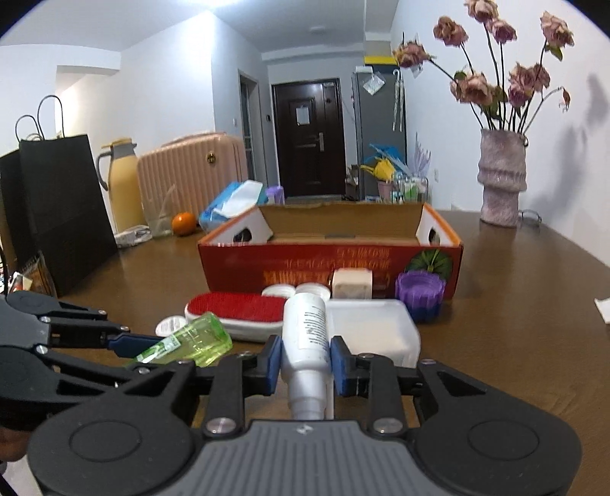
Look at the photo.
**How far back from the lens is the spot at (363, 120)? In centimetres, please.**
The camera is 270.9cm from the spot at (363, 120).

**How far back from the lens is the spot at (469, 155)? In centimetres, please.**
The camera is 117.5cm from the spot at (469, 155).

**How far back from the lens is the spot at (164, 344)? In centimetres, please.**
The camera is 16.9cm from the spot at (164, 344).

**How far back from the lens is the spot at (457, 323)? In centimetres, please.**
The camera is 27.0cm from the spot at (457, 323).

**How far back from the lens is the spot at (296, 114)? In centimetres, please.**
The camera is 425.7cm from the spot at (296, 114).

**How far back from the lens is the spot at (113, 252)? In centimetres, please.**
The camera is 59.8cm from the spot at (113, 252).

